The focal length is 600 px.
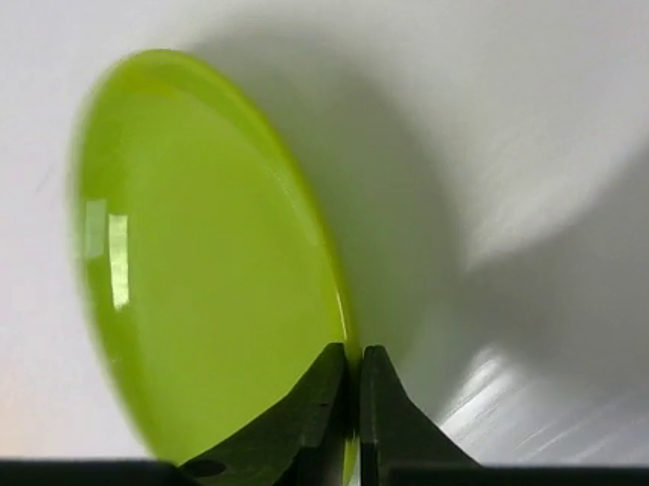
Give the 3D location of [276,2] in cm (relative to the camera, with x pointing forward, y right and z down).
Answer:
(18.6, -1.4, -7.2)

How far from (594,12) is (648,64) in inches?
0.66

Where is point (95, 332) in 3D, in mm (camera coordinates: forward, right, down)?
(249, -93, 37)

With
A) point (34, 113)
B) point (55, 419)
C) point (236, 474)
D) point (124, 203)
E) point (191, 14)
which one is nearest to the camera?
point (236, 474)

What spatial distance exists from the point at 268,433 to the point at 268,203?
0.327 feet

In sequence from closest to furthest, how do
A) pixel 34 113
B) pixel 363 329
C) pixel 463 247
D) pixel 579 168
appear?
pixel 579 168 < pixel 463 247 < pixel 363 329 < pixel 34 113

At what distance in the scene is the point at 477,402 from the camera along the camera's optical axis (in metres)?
0.160

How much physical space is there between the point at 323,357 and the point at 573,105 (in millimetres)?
81

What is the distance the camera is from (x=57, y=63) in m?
0.263

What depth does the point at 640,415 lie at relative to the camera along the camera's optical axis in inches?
5.23

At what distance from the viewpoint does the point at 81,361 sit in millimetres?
290

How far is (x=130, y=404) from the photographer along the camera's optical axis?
0.244 metres

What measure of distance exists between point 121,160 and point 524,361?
0.158m

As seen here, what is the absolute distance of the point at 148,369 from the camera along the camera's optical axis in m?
0.242

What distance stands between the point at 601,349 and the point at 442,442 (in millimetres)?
74

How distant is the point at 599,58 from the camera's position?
0.130 meters

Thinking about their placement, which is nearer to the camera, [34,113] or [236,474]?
[236,474]

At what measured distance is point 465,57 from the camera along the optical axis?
15.0cm

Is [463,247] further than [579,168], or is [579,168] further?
[463,247]

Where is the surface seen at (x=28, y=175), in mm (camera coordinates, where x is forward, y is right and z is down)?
(293, -137, -31)

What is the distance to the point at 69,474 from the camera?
0.034m

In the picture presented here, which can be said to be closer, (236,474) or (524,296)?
(236,474)
